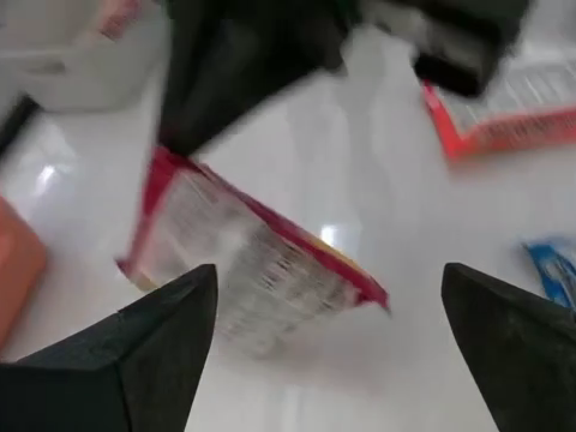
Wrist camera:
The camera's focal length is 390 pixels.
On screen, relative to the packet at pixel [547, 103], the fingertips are lower.
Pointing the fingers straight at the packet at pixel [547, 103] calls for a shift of 180 mm right and 38 mm up.
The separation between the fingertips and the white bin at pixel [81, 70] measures 400 mm.
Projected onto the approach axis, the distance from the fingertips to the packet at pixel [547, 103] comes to 212 mm.
